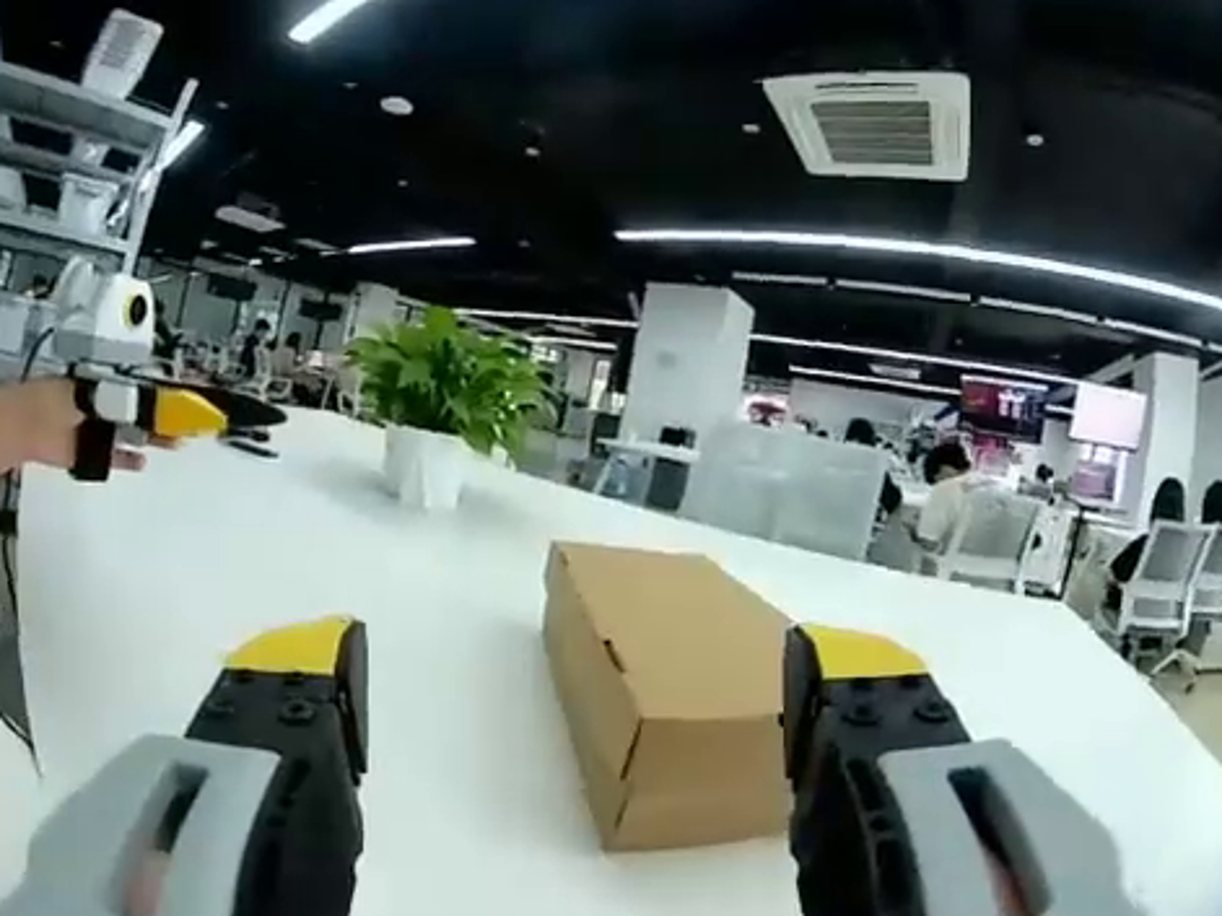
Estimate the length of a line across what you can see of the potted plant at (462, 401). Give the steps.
Physical size ≈ 26.4 cm
Endpoints: (388, 425), (539, 378)
Size in pixels = sqrt((539 - 388)^2 + (425 - 378)^2) = 158 px
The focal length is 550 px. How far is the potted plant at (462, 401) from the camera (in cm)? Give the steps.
Depth = focal length * physical size / size in pixels = 550 * 26.4 / 158 = 91.9 cm
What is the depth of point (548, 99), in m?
2.966
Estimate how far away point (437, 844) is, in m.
0.188
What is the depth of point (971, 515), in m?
1.878
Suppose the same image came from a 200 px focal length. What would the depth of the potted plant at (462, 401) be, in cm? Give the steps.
Depth = focal length * physical size / size in pixels = 200 * 26.4 / 158 = 33.4 cm
